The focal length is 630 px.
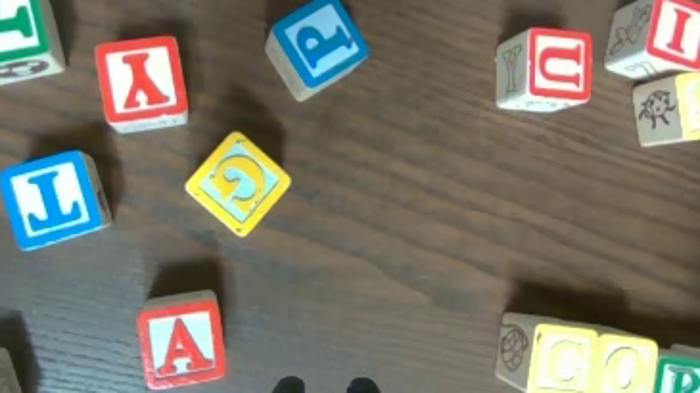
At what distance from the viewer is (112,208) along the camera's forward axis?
0.831 feet

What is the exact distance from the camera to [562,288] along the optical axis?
30.2cm

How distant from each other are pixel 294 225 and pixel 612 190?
0.158m

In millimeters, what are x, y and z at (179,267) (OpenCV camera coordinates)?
(-72, 30, 259)

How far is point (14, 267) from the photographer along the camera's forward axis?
0.799 feet

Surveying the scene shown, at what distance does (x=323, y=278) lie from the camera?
0.274m

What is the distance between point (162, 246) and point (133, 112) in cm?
6.1

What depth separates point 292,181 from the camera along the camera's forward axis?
27.2 cm

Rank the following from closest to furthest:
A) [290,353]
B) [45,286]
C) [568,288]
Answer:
[45,286], [290,353], [568,288]

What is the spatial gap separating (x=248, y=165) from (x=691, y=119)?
0.200 meters

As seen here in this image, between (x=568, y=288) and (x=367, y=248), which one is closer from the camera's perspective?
(x=367, y=248)

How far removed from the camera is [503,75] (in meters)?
0.289

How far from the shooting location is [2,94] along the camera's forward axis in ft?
0.800

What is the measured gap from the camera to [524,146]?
0.299 metres

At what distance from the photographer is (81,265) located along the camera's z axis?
250mm

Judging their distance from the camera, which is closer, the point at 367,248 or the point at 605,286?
the point at 367,248

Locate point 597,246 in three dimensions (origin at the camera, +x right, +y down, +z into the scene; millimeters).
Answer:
(119, 24, 307)

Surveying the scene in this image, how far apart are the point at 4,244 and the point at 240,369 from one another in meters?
0.109

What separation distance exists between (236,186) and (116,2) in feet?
0.318

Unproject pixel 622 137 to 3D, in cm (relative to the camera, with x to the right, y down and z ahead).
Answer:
(13.3, -2.9, 31.1)

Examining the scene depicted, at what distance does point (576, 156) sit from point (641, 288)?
0.241 ft

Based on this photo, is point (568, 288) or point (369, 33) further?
point (568, 288)

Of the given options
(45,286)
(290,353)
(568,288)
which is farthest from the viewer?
(568,288)
